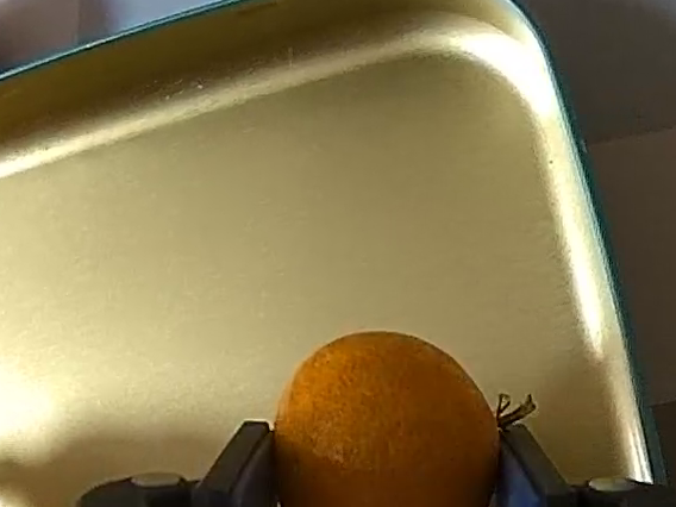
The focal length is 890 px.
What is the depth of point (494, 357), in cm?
20.6
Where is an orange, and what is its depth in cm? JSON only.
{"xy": [383, 433], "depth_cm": 12.5}
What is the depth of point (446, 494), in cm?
12.5
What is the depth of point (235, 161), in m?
0.23
